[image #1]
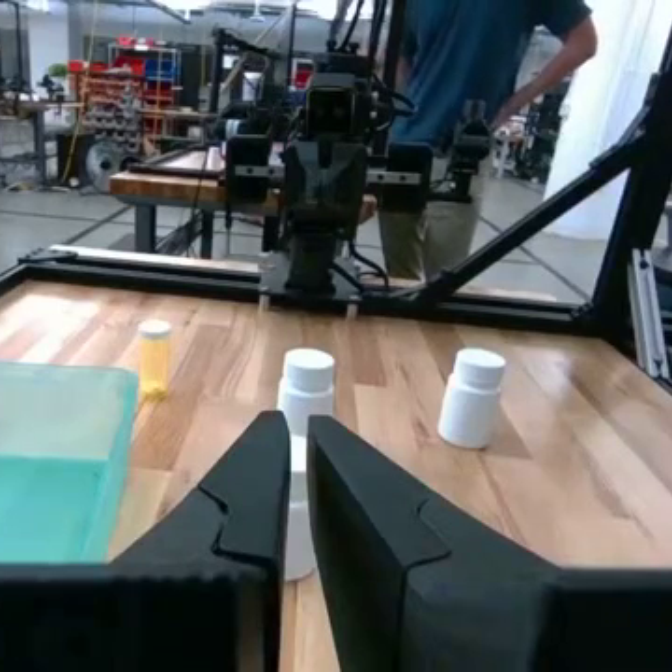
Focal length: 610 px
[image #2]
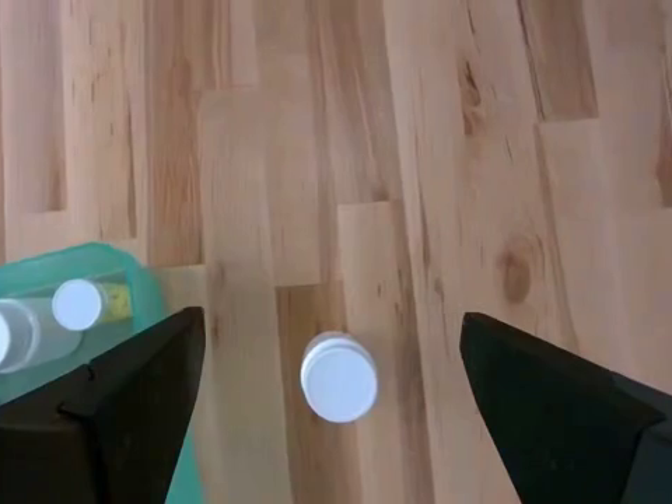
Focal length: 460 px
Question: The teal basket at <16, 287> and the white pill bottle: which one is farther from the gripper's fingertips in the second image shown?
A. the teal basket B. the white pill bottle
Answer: A.

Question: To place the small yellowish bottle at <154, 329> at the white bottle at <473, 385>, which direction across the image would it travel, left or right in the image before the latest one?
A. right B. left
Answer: A.

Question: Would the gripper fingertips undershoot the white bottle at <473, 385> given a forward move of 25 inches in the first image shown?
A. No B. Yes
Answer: A.

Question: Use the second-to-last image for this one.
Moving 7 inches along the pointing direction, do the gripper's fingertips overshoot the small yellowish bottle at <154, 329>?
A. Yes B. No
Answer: B.

